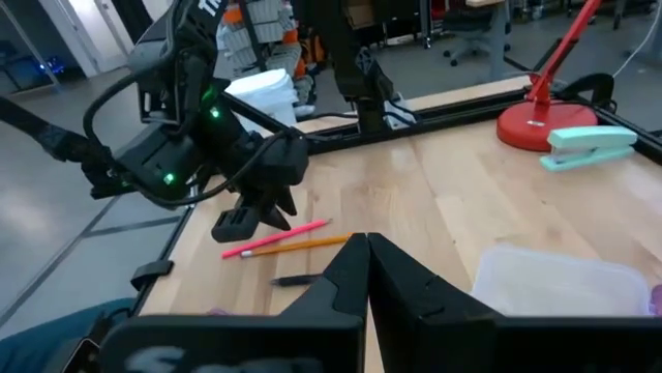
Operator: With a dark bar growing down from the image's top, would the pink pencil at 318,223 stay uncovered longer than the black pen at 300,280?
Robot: No
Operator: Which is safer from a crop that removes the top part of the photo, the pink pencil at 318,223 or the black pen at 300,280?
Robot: The black pen
